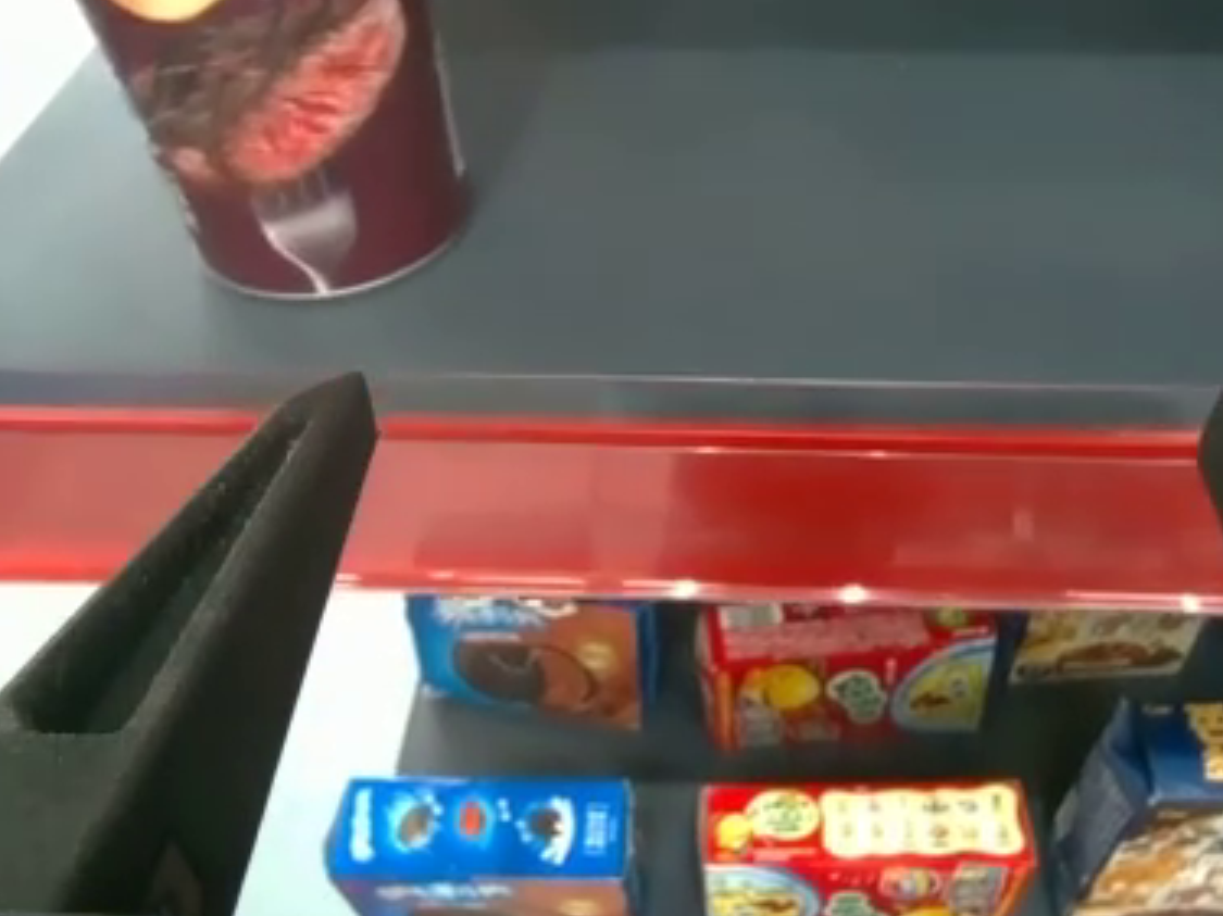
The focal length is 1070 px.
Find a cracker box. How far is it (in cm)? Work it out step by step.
Pixel: (901, 855)
Edges: (703, 860), (1032, 856)
Apparent size = sqrt((1032 - 703)^2 + (860 - 856)^2) = 329 px
Actual size ≈ 14.7 cm
Distance from the camera = focal length * actual size / apparent size = 1070 * 14.7 / 329 = 47.8 cm
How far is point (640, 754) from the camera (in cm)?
59.3
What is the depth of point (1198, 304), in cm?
22.6
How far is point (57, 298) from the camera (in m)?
0.231
